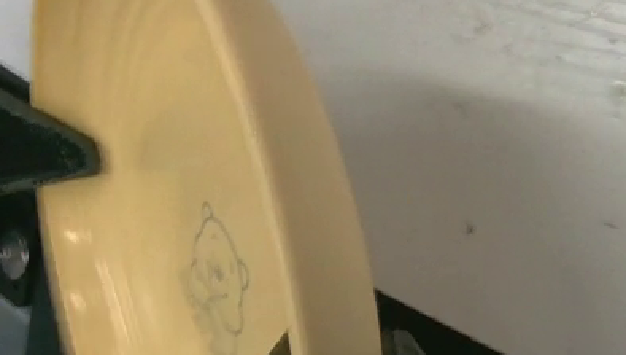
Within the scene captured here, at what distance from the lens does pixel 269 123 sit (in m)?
0.105

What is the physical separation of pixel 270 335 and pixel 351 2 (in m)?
0.159

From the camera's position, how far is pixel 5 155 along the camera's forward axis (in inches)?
9.54

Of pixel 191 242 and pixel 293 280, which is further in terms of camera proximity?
pixel 191 242

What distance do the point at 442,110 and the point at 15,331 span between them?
1.077ft

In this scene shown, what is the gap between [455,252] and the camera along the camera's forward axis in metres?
0.249

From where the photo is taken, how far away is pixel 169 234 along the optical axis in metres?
0.223

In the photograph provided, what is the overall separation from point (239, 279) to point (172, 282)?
1.98 inches

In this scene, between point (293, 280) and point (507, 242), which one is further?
point (507, 242)

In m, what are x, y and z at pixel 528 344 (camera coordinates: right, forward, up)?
(0.075, 0.230, -0.058)

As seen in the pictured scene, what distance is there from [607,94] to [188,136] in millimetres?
131

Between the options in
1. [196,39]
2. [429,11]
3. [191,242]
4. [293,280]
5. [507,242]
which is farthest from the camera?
[429,11]

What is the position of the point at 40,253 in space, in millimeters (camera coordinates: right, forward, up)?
(-164, 426, -47)

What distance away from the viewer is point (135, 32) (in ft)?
0.693

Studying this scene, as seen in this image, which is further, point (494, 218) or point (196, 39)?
point (494, 218)

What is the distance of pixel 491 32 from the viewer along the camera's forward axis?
9.55 inches

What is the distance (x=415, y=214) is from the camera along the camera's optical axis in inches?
10.25

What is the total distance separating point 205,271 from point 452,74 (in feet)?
0.377

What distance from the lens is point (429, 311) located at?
0.256 metres

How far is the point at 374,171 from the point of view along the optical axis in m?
0.273

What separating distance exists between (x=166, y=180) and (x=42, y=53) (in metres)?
0.060

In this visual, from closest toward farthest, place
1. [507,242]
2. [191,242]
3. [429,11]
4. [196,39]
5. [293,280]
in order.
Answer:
[293,280] < [196,39] < [191,242] < [507,242] < [429,11]

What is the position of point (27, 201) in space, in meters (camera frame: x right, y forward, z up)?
(-0.170, 0.427, -0.015)
